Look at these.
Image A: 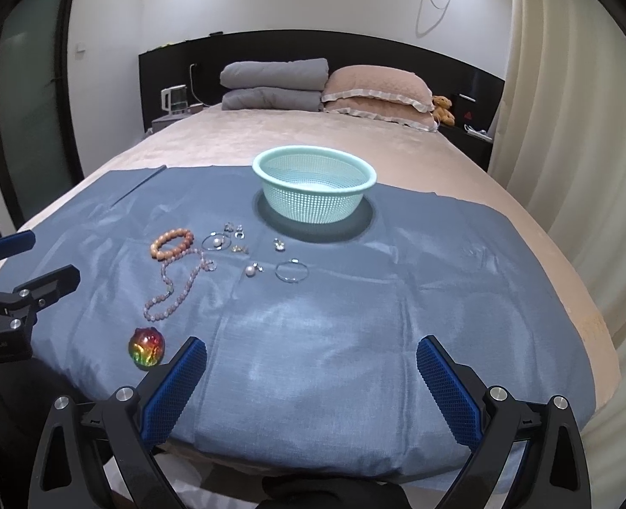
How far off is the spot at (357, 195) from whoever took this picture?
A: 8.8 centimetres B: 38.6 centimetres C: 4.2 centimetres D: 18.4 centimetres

B

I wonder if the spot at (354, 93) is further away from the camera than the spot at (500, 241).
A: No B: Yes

B

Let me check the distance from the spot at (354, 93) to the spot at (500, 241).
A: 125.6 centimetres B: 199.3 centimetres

A

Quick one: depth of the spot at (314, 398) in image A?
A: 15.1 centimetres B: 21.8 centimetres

B

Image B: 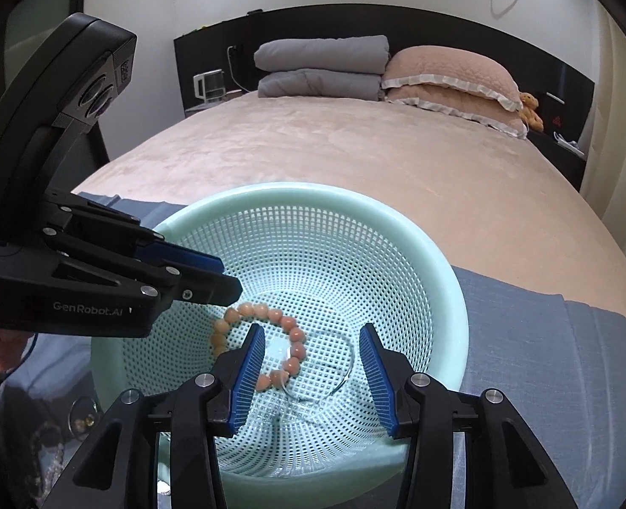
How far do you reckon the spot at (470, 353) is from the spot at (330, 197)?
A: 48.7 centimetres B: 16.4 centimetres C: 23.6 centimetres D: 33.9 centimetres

B

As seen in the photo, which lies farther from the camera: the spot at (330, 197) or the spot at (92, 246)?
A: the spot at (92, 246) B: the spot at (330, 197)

B

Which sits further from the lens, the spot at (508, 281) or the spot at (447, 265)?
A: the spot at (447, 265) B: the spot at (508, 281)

B

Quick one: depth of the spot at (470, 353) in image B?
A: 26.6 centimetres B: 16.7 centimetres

B

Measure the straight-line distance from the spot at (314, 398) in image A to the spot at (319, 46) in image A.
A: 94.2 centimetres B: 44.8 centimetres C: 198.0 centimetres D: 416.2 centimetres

C

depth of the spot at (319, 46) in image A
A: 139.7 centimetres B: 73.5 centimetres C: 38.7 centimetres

A

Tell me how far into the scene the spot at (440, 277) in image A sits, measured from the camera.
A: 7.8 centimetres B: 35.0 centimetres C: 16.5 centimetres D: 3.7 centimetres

B

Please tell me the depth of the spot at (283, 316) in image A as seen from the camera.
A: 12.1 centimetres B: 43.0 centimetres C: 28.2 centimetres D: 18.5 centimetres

C

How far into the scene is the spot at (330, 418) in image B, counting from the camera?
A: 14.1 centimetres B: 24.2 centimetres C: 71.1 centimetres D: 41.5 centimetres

A

